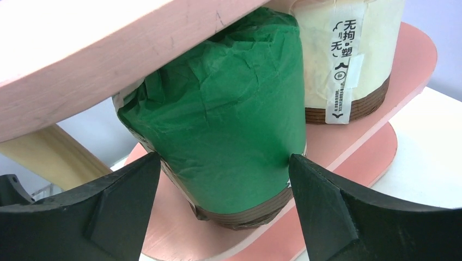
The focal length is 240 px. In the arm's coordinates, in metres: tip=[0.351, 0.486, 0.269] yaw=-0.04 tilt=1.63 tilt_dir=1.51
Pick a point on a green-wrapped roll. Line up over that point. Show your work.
Green-wrapped roll: at (212, 111)
Going straight down, the gripper lands at: (224, 159)
Gap right in the image ~ 0.010 m (as if seen from straight overhead; perspective puts the point's pixel left of the landing spot)
Gap up in the image ~ -0.014 m (as if seen from straight overhead; perspective puts the point's pixel above the landing spot)
Image right, in the arm's axes = (cos(yaw), sin(yaw)) = (cos(-0.04), sin(-0.04)) = (0.999, -0.040)
Image up, in the arm's axes = (-sin(yaw), cos(yaw)) = (0.040, 0.999)
Move = gap right * image right + gap up * image up = 0.010 * (0.999, -0.040) + (-0.014) * (0.040, 0.999) = (0.009, -0.014) m
New position = tip + move = (0.351, 0.486) + (0.009, -0.014) = (0.360, 0.472) m
Distance to move = sqrt(0.009**2 + (-0.014)**2) = 0.017 m
Lined up already (within 0.02 m)? 0.017 < 0.02, so yes
